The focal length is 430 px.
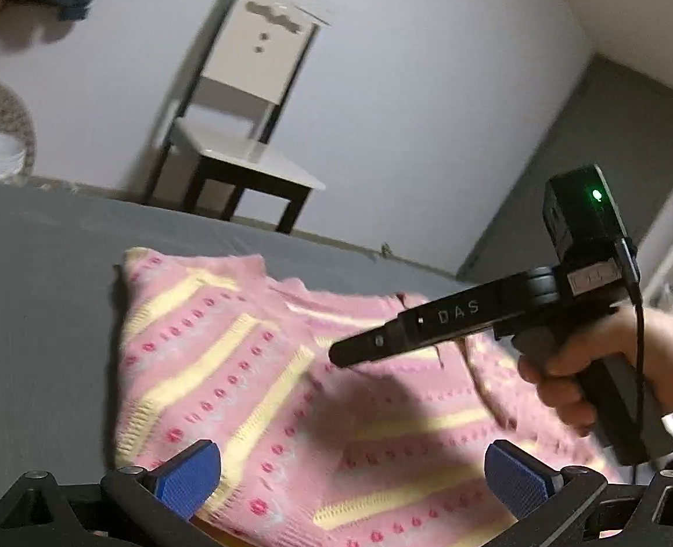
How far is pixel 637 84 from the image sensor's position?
6.578ft

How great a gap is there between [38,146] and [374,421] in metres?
1.45

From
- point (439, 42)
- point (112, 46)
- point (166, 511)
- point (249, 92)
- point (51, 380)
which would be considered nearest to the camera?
point (166, 511)

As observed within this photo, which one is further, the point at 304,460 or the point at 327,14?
the point at 327,14

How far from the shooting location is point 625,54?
6.560 ft

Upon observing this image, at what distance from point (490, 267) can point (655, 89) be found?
5.296 ft

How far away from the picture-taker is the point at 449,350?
43.5 cm

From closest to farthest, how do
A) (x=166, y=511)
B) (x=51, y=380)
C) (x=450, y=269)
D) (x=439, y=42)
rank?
(x=166, y=511), (x=51, y=380), (x=439, y=42), (x=450, y=269)

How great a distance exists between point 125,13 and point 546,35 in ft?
6.89

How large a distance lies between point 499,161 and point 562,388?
96.65 inches

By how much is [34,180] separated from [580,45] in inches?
114.42

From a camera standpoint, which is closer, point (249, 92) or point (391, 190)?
point (249, 92)

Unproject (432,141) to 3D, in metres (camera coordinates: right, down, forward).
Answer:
(0.471, -0.673, 2.078)

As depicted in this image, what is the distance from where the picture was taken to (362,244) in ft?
7.36

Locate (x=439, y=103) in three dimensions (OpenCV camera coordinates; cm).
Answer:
(48.5, -84.0, 195.8)

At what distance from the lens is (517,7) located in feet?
5.96

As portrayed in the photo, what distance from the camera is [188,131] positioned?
1150 mm

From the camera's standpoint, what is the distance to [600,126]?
2.16 meters

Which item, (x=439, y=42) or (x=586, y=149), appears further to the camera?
(x=586, y=149)

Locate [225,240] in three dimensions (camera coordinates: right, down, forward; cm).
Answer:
(-10.9, -3.5, 42.2)

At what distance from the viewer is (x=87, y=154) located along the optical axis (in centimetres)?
128.1

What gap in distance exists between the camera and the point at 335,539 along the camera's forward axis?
18.0 cm

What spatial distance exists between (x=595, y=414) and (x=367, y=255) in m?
0.42
